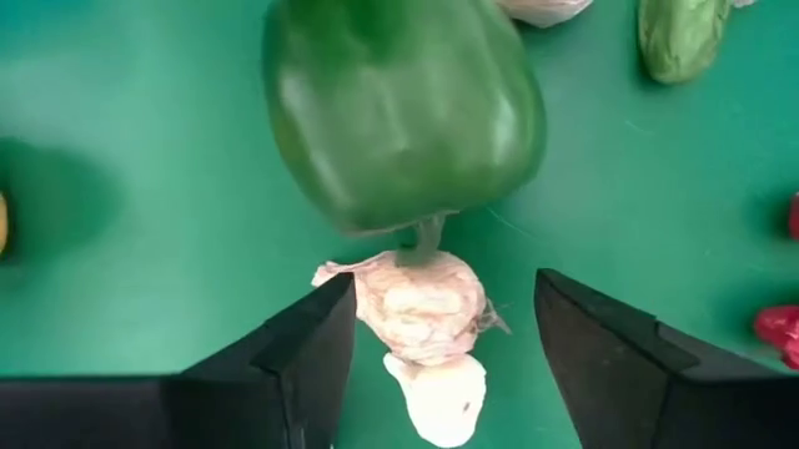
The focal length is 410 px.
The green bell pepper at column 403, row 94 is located 5.2 centimetres from the end effector's fingertips.
